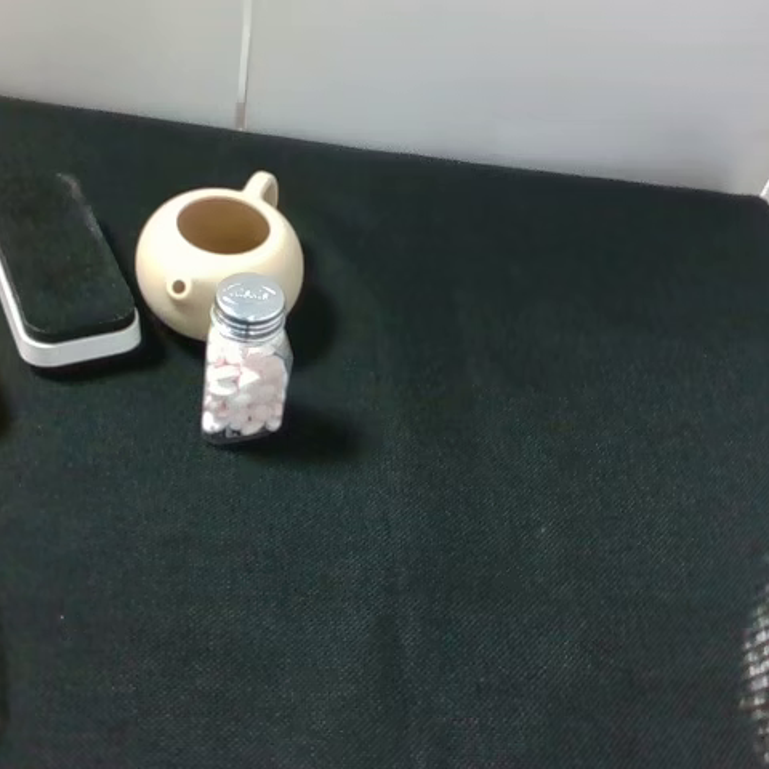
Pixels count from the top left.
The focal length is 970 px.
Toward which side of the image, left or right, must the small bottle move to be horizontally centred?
Right.

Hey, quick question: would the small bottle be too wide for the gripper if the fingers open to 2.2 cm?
Yes.

